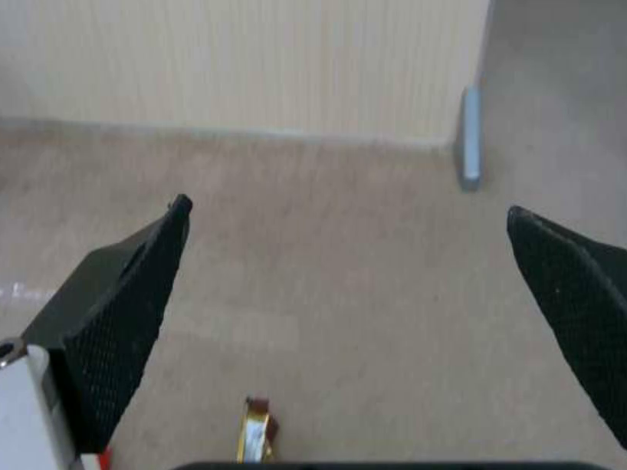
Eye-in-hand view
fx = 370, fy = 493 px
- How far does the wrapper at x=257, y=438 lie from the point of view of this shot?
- 421mm.
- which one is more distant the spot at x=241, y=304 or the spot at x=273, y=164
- The spot at x=273, y=164.
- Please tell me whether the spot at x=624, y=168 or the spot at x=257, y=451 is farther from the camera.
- The spot at x=624, y=168.
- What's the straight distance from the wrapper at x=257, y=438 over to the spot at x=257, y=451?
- 12mm.
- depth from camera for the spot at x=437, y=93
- 818mm.
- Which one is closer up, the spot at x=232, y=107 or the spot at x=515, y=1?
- The spot at x=232, y=107.
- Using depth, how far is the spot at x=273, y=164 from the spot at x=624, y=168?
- 780mm.
